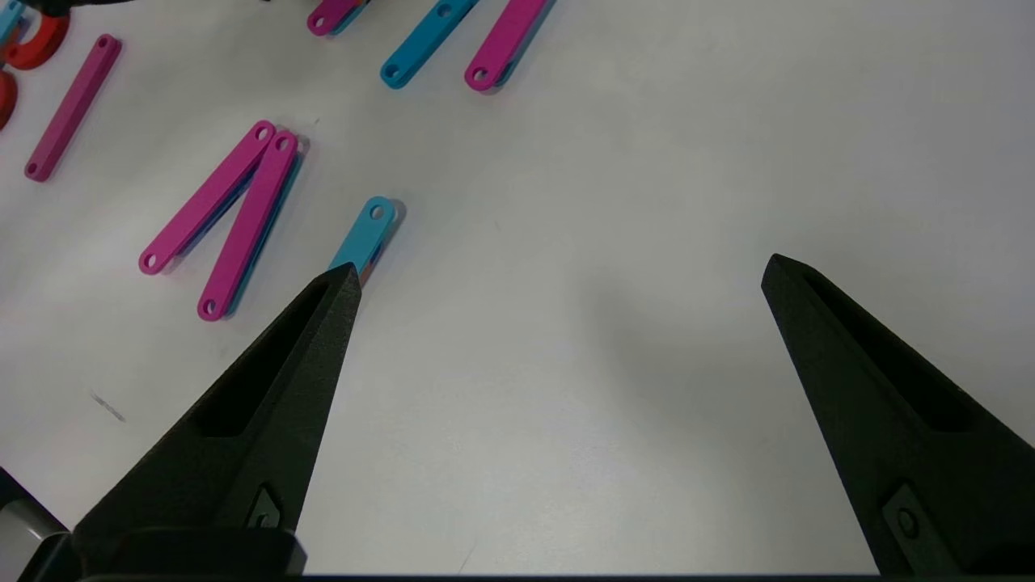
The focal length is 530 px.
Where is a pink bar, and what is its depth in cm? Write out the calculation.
Position in the image: (73, 106)
Endpoints: (33, 180), (114, 37)
Size in pixels = sqrt((114 - 33)**2 + (180 - 37)**2) = 164 px
Actual size ~ 12.6 cm
Distance from the camera = focal length * actual size / size in pixels = 530 * 12.6 / 164 = 40.7 cm
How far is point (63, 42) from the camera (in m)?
0.437
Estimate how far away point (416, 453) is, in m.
0.278
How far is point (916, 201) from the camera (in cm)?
24.3
